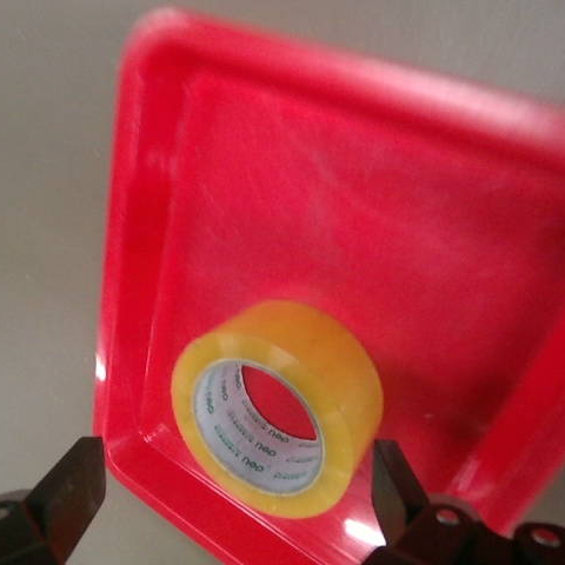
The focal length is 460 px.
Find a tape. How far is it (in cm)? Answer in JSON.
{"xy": [277, 406], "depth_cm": 29.5}
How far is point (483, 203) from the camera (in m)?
0.198
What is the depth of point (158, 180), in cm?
27.3
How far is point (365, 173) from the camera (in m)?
0.219
